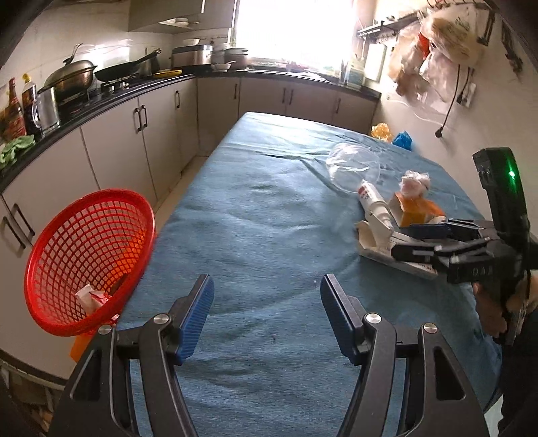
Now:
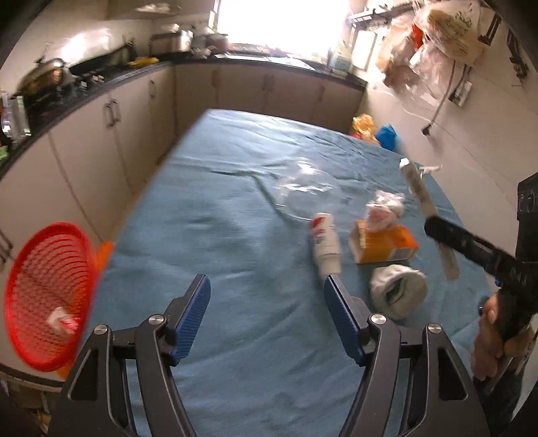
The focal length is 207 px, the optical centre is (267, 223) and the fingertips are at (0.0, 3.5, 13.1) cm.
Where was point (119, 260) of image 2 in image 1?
[187, 213]
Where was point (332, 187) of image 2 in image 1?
[370, 166]
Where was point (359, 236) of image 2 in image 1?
[398, 203]
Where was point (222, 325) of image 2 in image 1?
[300, 265]
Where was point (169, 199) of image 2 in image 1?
[229, 171]
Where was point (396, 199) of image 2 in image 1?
[422, 175]
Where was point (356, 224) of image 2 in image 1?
[394, 195]
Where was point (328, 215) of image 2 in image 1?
[372, 185]
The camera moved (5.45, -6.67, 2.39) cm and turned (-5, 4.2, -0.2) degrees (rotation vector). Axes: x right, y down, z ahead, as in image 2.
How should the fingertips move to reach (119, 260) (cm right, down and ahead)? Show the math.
In image 1: (187, 213)
Lens distortion: too large to triangulate
Estimated depth ≈ 17.7 cm
Right of the camera ≈ -15.9 cm
Down from the camera ≈ 4.0 cm
From the fingertips = (right, down, depth) - fingertips = (-15.9, 4.0, 17.7) - (0.0, 3.5, 13.1) = (-15.9, 0.5, 4.6) cm
If I closed now, would that point be between the fingertips? no
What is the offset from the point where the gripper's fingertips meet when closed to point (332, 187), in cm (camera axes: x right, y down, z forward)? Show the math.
In image 1: (370, 166)
Lens distortion: too large to triangulate
Estimated depth ≈ 29.9 cm
Right of the camera ≈ 9.8 cm
Down from the camera ≈ -5.5 cm
From the fingertips = (right, down, depth) - fingertips = (9.8, -5.5, 29.9) - (0.0, 3.5, 13.1) = (9.8, -9.0, 16.8) cm
If I closed now, would that point be between the fingertips? no
